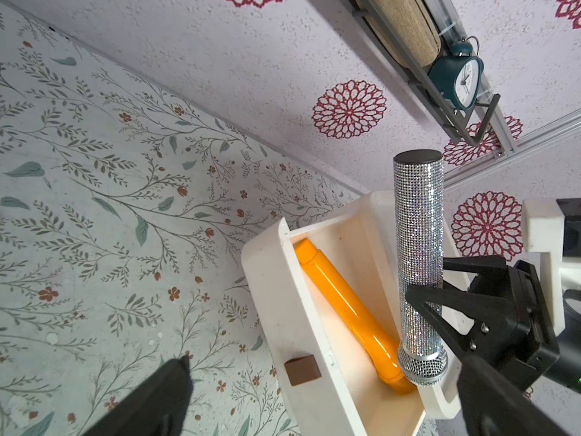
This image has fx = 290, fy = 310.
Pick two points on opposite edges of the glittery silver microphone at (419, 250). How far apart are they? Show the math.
Real size ≈ 20.7 cm
Edges: (418, 150), (422, 385)
Size in pixels = √((422 − 418)² + (385 − 150)²) = 235 px
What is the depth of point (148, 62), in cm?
47.3
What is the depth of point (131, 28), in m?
0.42
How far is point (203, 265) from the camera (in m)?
0.44
